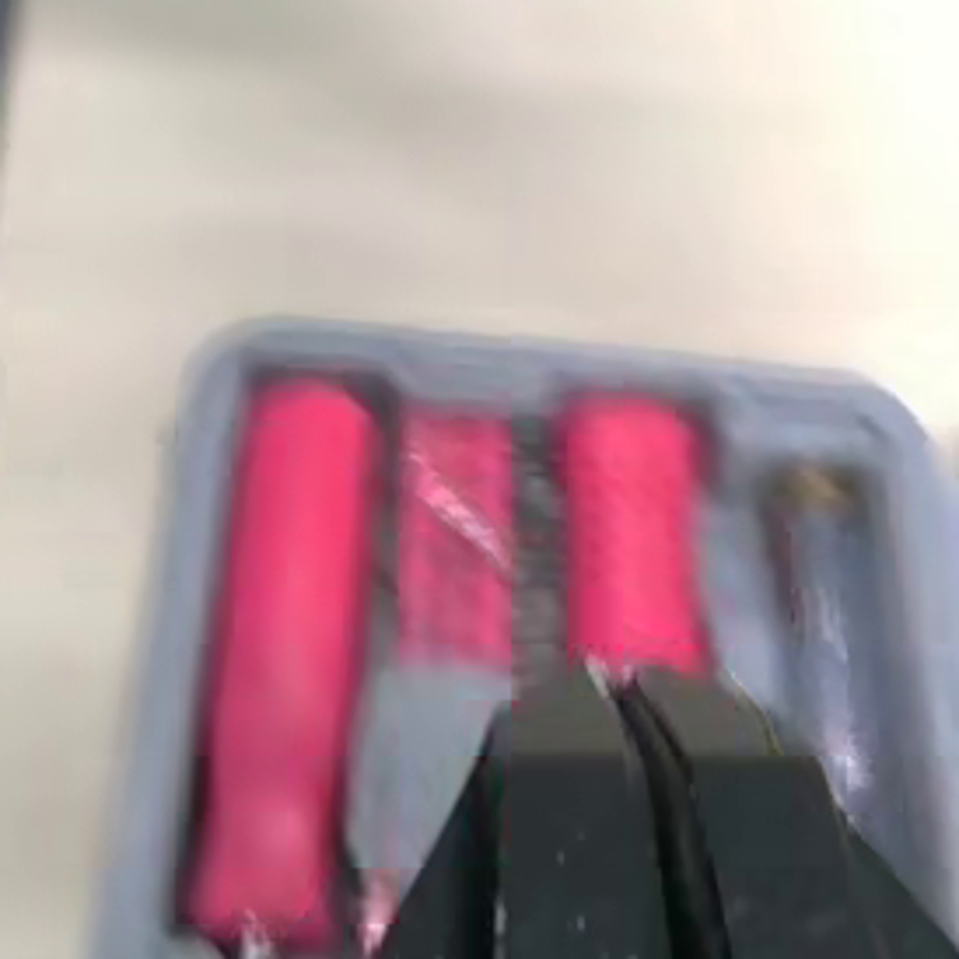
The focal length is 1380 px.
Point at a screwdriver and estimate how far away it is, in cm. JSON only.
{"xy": [288, 596], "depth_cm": 20.1}
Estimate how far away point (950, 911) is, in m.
0.183
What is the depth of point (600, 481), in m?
0.213
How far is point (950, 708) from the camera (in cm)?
19.7
